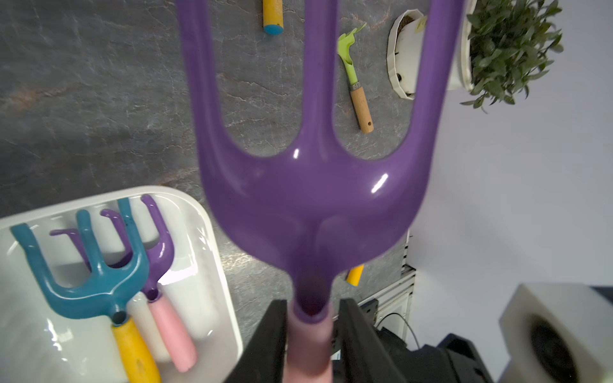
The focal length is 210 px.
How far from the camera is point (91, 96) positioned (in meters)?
0.20

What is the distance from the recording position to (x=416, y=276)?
70.9 centimetres

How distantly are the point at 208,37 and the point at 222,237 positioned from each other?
223 mm

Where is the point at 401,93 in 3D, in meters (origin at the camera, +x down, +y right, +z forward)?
(-0.197, 0.203, 0.474)

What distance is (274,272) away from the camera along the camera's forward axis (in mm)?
353

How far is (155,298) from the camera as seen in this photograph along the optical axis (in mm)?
239

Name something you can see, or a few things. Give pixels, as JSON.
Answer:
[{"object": "rake", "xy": [315, 199]}]

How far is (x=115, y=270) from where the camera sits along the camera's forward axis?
21.1 centimetres

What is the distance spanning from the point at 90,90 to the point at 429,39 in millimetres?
270

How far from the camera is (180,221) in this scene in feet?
0.82

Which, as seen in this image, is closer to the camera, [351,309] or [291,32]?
[351,309]

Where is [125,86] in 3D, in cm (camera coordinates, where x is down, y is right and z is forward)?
(-9.3, -17.7, 20.8)

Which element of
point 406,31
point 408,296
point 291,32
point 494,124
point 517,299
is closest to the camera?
point 517,299

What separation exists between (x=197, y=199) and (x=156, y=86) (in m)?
0.12

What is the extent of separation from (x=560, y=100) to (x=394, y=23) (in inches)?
14.69

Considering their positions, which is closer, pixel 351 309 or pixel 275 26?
pixel 351 309

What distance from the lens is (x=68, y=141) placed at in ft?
0.63

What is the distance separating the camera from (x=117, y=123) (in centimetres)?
20.9
